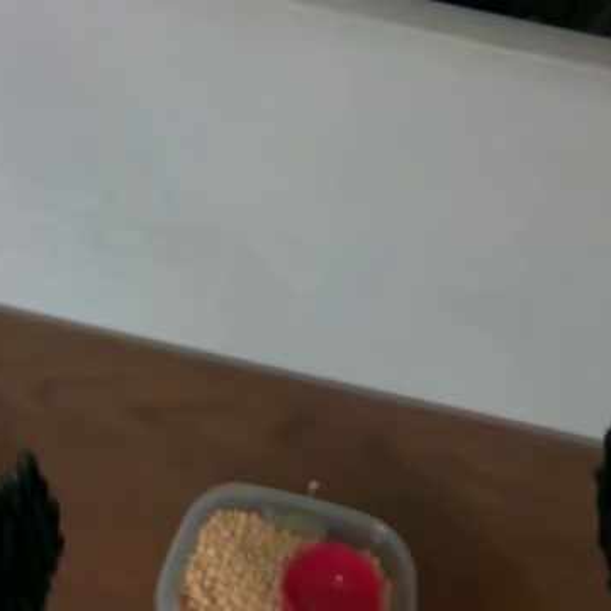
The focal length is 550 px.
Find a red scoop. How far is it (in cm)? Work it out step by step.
Position in the image: (333, 577)
Endpoints: (284, 577), (379, 577)
Size in pixels = 379 − 284 = 95 px
Real size ≈ 6.4 cm
Depth = focal length × real size / size in pixels = 550 × 6.4 / 95 = 37.1 cm
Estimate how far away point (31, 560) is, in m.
0.095
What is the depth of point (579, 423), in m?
0.622
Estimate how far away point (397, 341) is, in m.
0.588
